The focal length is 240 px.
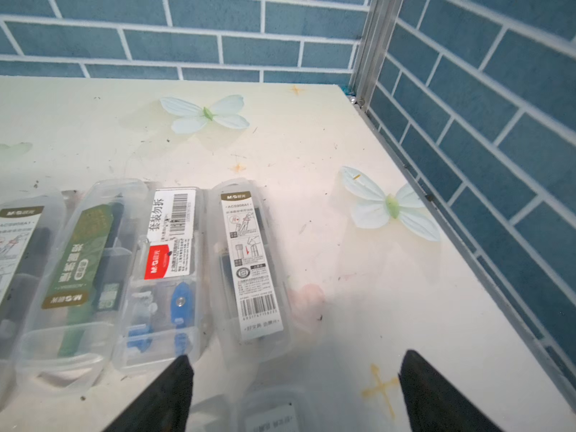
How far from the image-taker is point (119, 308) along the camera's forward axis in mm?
139

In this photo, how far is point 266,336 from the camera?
136mm

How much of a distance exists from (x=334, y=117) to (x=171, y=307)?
0.316m

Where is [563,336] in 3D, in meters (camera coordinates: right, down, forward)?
(0.252, 0.103, 0.215)

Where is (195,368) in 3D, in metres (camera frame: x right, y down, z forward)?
(-0.053, 0.083, 0.138)

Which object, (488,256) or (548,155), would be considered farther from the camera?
(488,256)

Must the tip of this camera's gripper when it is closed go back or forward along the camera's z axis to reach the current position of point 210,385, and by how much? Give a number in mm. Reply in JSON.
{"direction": "forward", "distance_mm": 40}

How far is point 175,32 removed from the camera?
34.5cm

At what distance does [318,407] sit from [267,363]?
3.6 centimetres

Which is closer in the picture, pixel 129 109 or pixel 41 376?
pixel 41 376

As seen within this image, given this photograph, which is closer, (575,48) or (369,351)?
(369,351)

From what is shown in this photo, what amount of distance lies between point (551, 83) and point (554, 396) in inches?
9.50

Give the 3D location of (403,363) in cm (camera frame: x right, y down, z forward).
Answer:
(4.4, 5.2, 9.0)

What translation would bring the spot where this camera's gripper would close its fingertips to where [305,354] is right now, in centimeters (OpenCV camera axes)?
(0.9, 2.8, 5.6)

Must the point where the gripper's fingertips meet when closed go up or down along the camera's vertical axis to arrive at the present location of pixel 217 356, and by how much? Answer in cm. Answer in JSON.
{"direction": "down", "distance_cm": 2.6}

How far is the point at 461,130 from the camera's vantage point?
1.010 ft

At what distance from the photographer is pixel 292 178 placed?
0.259m

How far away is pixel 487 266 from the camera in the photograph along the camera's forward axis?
279 mm

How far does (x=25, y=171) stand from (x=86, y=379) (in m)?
0.196

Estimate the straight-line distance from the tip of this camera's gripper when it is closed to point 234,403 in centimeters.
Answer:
6.3

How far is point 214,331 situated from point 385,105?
446mm

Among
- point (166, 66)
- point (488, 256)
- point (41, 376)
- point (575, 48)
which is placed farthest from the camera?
point (166, 66)

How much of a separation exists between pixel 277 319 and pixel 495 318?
0.174 meters

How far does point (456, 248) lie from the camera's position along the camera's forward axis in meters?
0.225

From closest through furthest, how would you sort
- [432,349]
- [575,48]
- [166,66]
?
[432,349]
[575,48]
[166,66]

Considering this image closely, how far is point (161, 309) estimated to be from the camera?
141 mm

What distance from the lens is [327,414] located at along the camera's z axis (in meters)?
0.131
